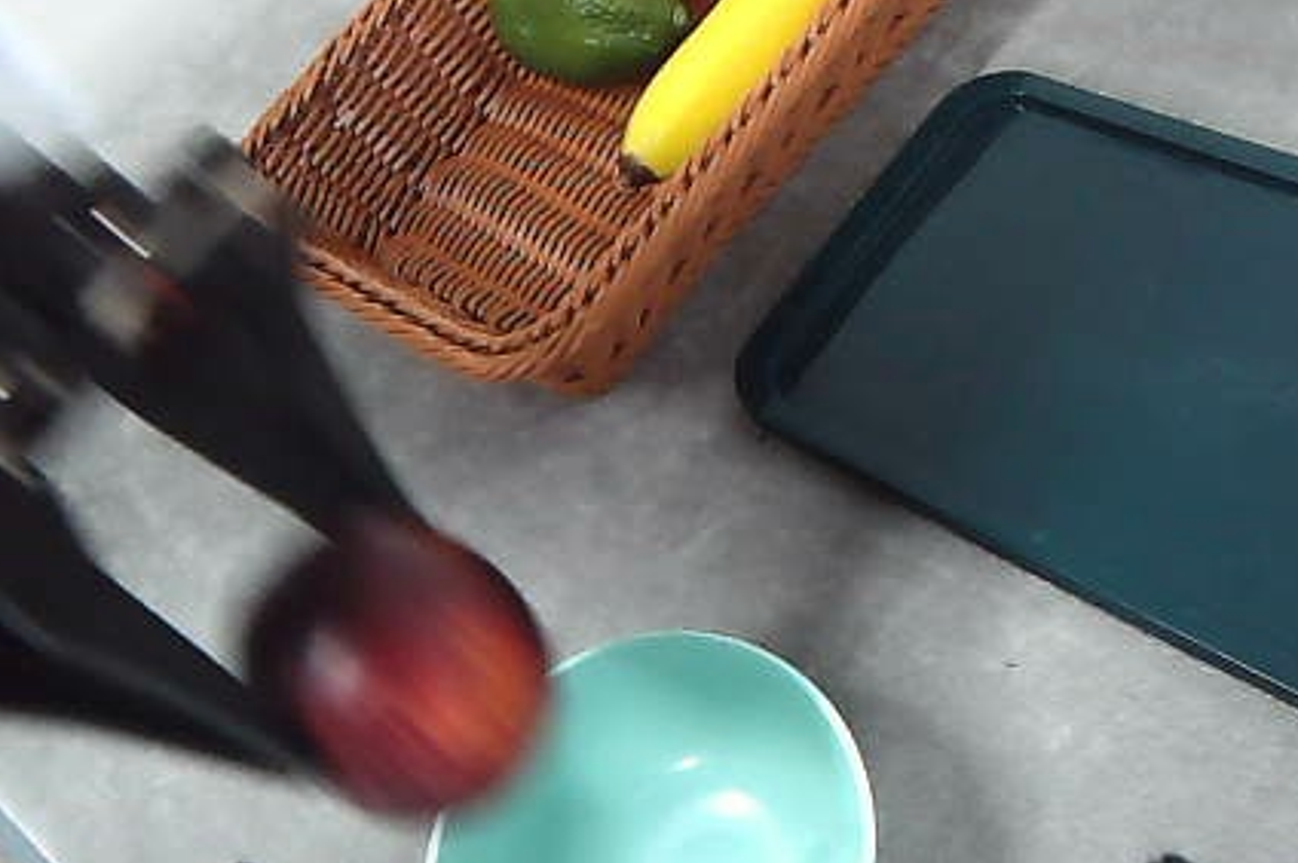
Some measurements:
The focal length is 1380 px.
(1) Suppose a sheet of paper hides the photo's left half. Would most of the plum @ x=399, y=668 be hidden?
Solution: yes
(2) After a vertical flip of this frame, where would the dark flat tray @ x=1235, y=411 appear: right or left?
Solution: right
